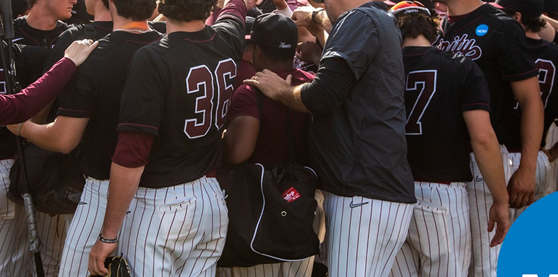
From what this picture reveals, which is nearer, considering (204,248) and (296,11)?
(204,248)

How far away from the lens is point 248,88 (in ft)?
10.4

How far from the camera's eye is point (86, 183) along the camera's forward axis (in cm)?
299

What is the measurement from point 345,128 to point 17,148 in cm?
153

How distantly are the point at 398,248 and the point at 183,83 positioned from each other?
1218mm

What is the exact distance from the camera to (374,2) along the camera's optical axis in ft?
10.6

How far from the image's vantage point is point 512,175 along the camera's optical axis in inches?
137

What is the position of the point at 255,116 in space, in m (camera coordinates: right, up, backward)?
(-0.11, 0.10, -3.11)

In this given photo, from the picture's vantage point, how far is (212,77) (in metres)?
2.75

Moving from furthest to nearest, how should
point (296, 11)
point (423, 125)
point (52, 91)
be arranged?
point (296, 11) > point (423, 125) > point (52, 91)

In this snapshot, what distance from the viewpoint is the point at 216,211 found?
2.82 metres

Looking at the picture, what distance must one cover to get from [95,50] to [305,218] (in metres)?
1.16

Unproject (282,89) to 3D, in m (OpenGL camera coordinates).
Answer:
(0.01, 0.22, -2.99)

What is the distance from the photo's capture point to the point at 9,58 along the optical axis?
3199 millimetres

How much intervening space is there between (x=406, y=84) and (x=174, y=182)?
119cm

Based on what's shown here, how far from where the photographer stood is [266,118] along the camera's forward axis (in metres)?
3.25

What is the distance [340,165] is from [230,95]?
0.57m

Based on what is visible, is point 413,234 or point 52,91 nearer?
point 52,91

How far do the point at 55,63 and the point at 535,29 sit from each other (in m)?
2.68

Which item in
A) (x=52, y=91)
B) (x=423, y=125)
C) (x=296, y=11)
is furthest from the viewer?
(x=296, y=11)

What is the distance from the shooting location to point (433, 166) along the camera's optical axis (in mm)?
3203

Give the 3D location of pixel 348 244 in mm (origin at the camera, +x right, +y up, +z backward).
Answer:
(299, -462, -2936)
